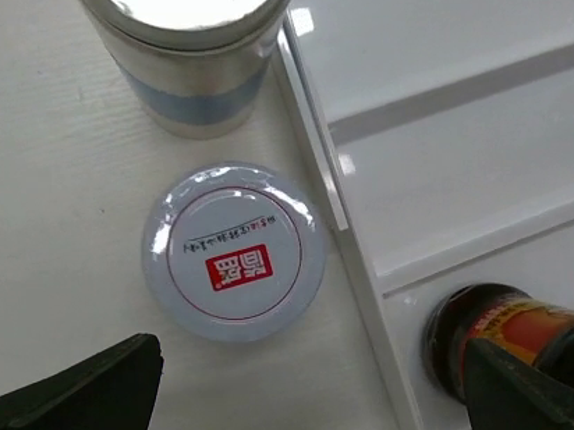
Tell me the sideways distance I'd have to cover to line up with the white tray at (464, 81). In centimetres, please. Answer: Right by 7 cm
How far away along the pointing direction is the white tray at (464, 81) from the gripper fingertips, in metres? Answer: Approx. 0.18 m
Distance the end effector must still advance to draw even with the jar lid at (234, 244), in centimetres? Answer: Approx. 4 cm
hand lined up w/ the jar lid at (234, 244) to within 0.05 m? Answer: Yes
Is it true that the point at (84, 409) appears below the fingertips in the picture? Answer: Yes
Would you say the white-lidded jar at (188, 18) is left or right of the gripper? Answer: Left
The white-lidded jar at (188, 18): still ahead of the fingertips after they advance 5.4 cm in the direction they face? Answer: No
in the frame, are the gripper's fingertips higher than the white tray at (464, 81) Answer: No
